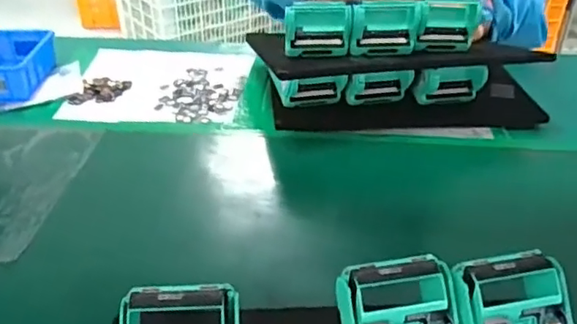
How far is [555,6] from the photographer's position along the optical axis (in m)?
1.950

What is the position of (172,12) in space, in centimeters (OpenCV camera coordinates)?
(-41.3, -53.3, 202.0)

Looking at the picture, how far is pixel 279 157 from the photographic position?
2.339 ft

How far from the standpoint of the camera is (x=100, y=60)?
0.855 m

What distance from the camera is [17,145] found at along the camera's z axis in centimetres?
65.4

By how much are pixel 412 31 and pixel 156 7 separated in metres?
1.507

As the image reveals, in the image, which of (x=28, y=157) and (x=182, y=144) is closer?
(x=28, y=157)

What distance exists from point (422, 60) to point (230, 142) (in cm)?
25.9

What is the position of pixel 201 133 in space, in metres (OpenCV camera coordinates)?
(-0.112, -0.037, 0.730)

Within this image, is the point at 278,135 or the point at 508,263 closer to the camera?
the point at 508,263

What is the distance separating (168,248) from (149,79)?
0.798ft

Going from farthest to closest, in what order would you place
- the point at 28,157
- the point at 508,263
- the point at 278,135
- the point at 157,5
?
the point at 157,5, the point at 278,135, the point at 28,157, the point at 508,263

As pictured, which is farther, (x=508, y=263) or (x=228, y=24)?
(x=228, y=24)

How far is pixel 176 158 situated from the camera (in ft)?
2.400

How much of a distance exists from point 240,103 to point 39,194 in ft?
0.970

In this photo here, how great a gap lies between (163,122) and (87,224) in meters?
0.170

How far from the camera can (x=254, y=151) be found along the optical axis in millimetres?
737

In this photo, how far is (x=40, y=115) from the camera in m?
0.733

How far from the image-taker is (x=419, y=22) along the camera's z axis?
2.168 feet

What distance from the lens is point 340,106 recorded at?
2.460ft

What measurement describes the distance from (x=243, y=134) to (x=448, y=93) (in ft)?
0.898

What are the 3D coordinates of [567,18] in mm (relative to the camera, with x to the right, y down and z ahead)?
(969, -499, 1999)

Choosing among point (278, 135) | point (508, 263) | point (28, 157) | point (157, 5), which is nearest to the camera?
point (508, 263)
